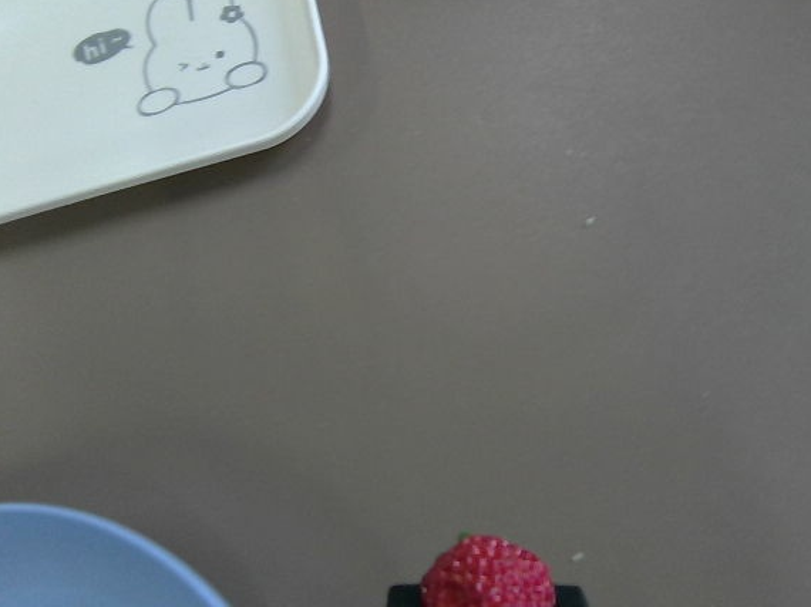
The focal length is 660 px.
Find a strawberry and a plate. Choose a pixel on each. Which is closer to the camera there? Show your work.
Strawberry: pixel (481, 572), depth ≈ 14.0 cm
Plate: pixel (144, 53), depth ≈ 29.8 cm
Depths: 14.0 < 29.8
Answer: strawberry
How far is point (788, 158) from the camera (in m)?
0.24
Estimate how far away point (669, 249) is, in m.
0.24
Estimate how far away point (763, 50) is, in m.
0.25
